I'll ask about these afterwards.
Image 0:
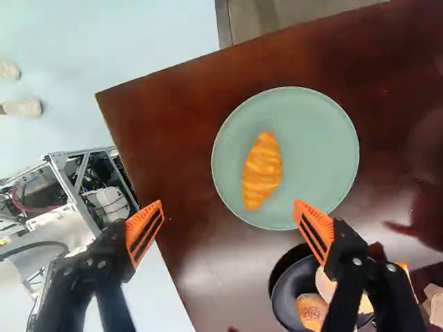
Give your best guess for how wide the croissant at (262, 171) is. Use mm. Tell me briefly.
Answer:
It's about 64 millimetres across.
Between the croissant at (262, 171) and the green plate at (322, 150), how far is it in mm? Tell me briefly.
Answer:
Just about 119 millimetres.
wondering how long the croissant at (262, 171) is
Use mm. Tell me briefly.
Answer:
It measures roughly 126 millimetres.
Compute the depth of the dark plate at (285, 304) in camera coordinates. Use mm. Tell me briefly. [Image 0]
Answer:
Approximately 382 millimetres.
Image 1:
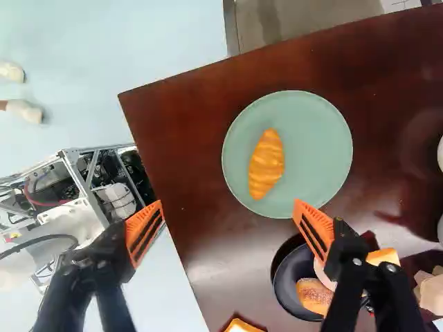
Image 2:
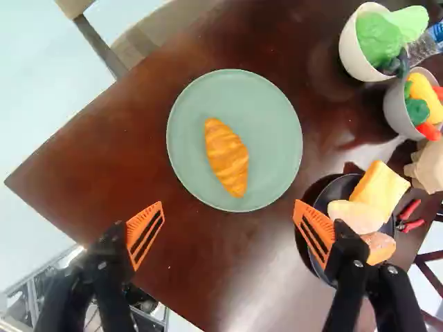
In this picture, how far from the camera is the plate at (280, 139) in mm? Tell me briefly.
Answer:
I'd say 329 millimetres.
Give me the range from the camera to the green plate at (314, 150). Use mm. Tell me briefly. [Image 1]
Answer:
Roughly 334 millimetres.
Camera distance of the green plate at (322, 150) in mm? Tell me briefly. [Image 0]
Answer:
Around 293 millimetres.
